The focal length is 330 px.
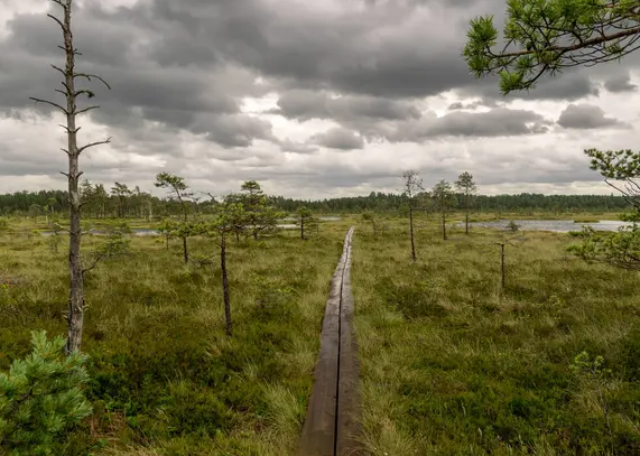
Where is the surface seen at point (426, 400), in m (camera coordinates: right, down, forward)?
(1.91, 3.10, 5.81)

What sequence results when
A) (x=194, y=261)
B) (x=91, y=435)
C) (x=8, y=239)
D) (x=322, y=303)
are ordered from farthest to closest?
(x=8, y=239) → (x=194, y=261) → (x=322, y=303) → (x=91, y=435)

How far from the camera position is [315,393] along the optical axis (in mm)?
6160

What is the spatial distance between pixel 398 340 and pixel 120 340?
6.85m

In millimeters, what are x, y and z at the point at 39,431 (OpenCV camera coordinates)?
(-2046, 1492, 2400)

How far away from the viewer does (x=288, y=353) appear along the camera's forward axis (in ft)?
25.7

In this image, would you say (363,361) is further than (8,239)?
No

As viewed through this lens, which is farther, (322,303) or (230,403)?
(322,303)

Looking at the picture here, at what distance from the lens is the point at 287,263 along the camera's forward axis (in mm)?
20748

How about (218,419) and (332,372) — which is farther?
(332,372)

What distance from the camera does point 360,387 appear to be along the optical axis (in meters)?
6.21

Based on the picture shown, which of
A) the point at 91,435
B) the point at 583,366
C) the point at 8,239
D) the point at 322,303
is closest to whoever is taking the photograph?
the point at 91,435

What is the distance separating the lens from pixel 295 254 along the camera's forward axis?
24.9 metres

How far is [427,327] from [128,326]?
8.37m

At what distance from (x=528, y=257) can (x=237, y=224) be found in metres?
23.2

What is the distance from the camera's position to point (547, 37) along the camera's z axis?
3777 mm

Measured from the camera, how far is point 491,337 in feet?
28.0

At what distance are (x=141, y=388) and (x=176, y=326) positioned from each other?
8.86ft

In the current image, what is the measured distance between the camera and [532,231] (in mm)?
52862

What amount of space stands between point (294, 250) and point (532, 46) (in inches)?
983

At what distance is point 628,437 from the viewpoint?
450 cm

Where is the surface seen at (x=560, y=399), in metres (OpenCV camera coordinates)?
(4.26, 3.03, 5.70)

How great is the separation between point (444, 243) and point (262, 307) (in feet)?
92.9
